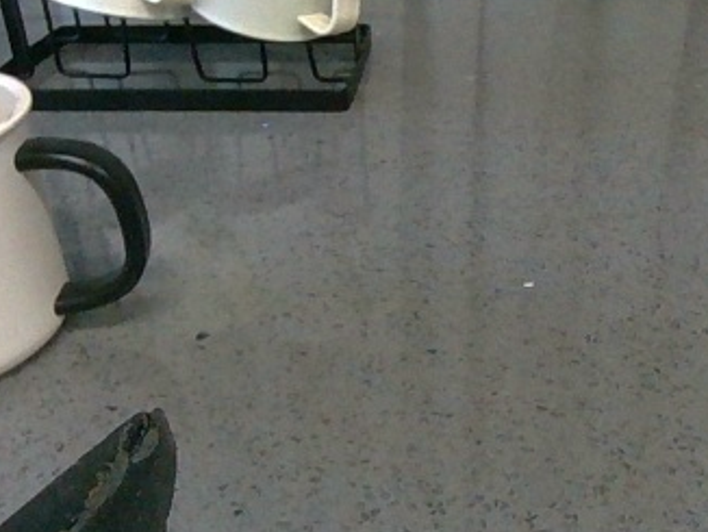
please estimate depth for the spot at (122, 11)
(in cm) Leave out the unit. 47
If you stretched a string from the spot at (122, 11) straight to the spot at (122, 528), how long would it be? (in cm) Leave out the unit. 42
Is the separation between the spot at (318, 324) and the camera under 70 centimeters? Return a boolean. True
